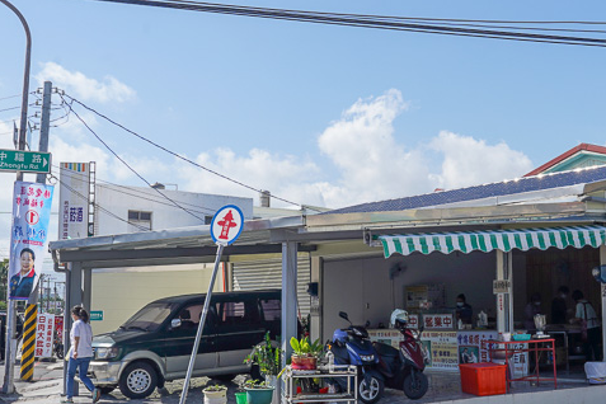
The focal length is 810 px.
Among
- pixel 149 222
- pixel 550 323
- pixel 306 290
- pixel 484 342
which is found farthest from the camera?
pixel 149 222

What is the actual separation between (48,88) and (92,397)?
9.53 meters

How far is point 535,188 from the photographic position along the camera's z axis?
18.6m

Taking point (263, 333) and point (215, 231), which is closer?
point (215, 231)

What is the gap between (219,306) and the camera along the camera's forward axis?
15628 millimetres

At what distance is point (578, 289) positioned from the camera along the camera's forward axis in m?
17.8

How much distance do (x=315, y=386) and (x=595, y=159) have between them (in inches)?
719

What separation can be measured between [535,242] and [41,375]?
46.7 ft

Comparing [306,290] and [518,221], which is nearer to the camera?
[518,221]

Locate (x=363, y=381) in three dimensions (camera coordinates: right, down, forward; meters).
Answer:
(0.95, 2.79, 12.40)

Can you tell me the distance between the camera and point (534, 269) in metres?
19.0

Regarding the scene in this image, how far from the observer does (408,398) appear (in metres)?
12.8

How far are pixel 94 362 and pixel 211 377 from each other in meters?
2.53

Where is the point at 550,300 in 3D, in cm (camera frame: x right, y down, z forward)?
(581, 231, 1844)

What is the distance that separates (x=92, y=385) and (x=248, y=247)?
3881 millimetres

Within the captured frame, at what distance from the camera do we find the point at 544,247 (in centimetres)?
1252

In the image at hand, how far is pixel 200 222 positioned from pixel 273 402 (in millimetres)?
27412

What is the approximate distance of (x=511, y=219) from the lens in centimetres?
1256

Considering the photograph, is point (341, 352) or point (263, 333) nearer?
point (341, 352)

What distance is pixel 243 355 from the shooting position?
16023mm

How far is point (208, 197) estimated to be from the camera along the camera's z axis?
40456 mm

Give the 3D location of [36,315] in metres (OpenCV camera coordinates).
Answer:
(-6.13, 2.64, 19.28)

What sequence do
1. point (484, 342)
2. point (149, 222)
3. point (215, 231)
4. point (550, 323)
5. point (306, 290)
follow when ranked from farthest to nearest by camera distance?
point (149, 222)
point (306, 290)
point (550, 323)
point (484, 342)
point (215, 231)
